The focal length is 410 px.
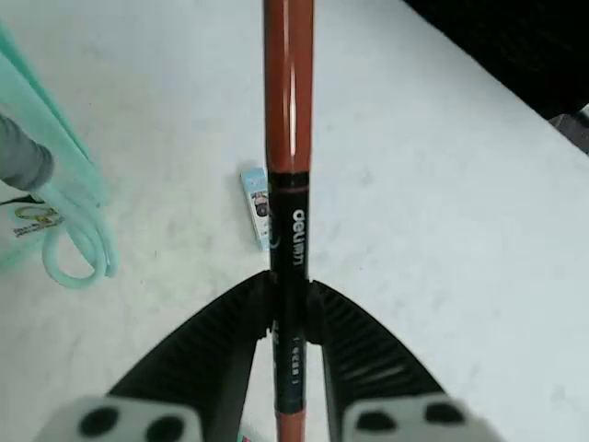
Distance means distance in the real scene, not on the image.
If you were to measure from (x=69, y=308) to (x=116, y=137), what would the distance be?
0.12 meters

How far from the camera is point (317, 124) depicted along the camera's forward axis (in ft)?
1.11

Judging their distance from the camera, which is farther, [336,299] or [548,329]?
[548,329]

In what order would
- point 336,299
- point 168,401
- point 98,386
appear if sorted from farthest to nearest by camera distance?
point 98,386, point 336,299, point 168,401

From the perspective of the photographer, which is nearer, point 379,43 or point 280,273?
point 280,273

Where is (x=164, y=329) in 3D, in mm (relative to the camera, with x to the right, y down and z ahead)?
(-96, 74, 286)

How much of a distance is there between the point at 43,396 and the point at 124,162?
161mm

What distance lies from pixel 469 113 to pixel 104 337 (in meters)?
0.34

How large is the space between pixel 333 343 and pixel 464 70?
13.93 inches

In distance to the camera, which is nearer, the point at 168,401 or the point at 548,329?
the point at 168,401

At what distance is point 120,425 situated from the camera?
0.07 m

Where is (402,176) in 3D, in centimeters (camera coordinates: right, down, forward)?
(8.3, -3.8, 34.9)

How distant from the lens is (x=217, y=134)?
0.32 metres

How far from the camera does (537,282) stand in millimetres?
360

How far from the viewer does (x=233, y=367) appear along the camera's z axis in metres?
0.09

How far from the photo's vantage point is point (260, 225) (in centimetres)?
30.7

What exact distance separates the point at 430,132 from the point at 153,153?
230 mm

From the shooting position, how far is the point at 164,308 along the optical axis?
288mm

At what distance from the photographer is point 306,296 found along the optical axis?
0.431 ft

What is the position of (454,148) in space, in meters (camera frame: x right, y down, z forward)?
(0.132, -0.064, 0.365)

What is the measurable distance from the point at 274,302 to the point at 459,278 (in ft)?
0.83

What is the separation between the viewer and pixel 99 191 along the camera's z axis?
11.47 inches

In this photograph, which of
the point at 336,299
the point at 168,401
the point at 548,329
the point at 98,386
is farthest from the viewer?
the point at 548,329
